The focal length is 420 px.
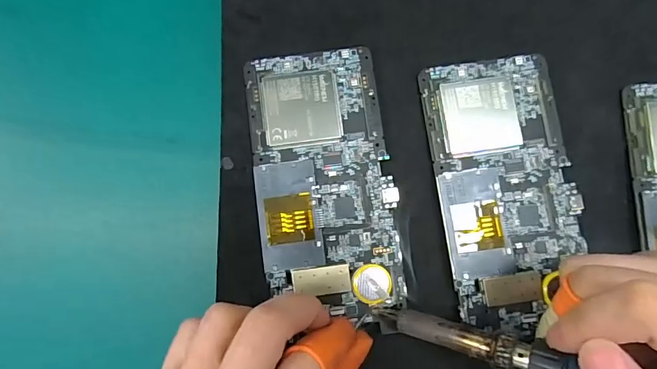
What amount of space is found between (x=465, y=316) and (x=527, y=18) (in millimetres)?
173

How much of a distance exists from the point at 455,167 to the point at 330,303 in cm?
10.0

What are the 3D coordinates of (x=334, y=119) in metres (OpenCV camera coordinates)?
(0.003, -0.036, 0.230)

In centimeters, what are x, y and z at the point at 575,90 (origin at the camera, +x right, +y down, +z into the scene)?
(14.0, -5.3, 23.7)

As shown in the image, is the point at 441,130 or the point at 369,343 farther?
the point at 441,130

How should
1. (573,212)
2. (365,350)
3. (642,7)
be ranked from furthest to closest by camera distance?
(642,7), (573,212), (365,350)

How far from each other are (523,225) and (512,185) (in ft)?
0.072

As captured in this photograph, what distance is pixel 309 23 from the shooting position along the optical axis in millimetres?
245

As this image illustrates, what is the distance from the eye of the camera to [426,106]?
23.3 cm

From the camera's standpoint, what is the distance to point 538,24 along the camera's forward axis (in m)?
0.242

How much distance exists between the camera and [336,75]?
9.18 inches

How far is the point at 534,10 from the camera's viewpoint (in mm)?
242

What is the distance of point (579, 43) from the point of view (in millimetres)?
243

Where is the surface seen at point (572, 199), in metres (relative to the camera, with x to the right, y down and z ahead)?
(0.132, 0.008, 0.225)

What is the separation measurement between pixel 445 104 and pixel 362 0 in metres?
0.080

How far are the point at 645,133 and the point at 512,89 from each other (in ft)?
0.251

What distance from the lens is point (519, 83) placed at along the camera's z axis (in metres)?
0.234

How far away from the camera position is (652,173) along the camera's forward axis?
227mm

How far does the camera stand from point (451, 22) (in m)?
0.240

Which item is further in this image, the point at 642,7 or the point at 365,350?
the point at 642,7

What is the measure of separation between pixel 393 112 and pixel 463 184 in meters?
0.056

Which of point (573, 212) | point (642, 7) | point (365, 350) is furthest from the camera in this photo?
point (642, 7)
